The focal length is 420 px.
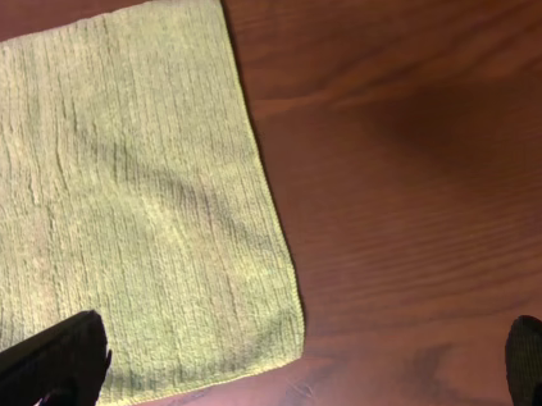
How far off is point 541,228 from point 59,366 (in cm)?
29.7

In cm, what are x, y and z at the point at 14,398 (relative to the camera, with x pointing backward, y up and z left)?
(-7.1, -3.2, 4.1)

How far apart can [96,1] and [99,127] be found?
4.39 inches

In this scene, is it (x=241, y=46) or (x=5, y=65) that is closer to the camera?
(x=241, y=46)

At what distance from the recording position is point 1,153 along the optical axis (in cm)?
34.2

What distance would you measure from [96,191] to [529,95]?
0.331 m

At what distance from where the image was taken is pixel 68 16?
1.168ft

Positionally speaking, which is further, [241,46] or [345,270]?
[241,46]

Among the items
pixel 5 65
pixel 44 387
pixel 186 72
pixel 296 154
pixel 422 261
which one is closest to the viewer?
pixel 44 387

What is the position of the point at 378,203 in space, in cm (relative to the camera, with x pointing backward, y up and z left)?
(-29.3, 0.0, -7.8)

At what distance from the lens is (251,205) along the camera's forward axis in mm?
306

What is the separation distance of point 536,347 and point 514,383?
1.4 centimetres

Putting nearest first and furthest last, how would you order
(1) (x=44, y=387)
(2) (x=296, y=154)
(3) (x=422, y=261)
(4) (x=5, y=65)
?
(1) (x=44, y=387)
(3) (x=422, y=261)
(2) (x=296, y=154)
(4) (x=5, y=65)

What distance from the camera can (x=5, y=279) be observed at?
32.3cm

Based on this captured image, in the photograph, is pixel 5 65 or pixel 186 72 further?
pixel 5 65

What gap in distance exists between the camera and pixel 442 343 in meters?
0.272

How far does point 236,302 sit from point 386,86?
193 millimetres

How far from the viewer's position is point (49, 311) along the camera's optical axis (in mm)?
315

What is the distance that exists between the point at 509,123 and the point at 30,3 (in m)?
0.401

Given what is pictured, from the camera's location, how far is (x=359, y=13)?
0.318m

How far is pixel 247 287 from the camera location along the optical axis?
0.976 ft

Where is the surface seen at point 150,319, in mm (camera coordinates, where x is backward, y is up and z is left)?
(-305, -83, 85)

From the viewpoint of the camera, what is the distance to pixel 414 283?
0.281m
